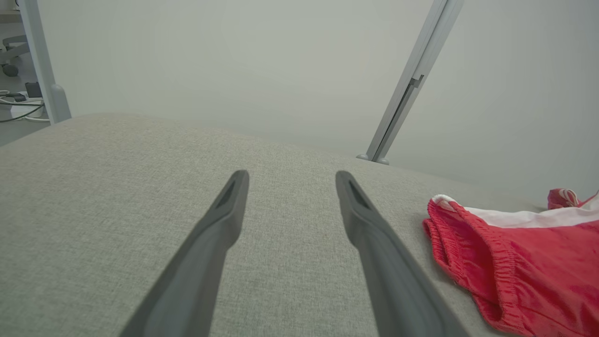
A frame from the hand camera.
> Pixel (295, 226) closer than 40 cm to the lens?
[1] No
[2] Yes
2
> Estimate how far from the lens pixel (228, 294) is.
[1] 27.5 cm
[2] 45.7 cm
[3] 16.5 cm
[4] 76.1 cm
3
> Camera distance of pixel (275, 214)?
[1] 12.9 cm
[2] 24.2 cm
2
